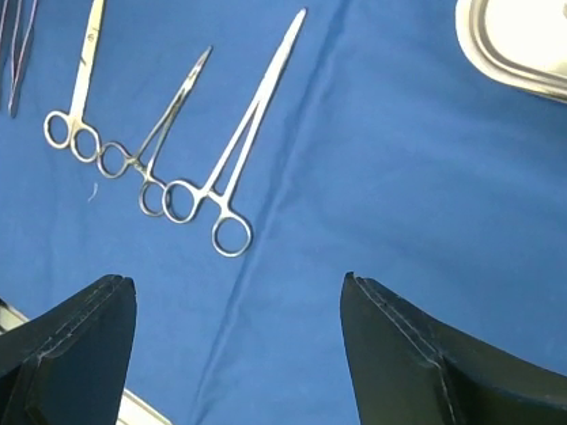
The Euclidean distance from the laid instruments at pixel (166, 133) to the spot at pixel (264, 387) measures 0.188 m.
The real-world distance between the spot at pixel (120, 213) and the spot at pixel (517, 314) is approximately 0.266 m.
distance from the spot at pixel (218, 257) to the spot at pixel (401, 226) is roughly 0.125 m
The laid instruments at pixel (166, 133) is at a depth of 0.351 m.
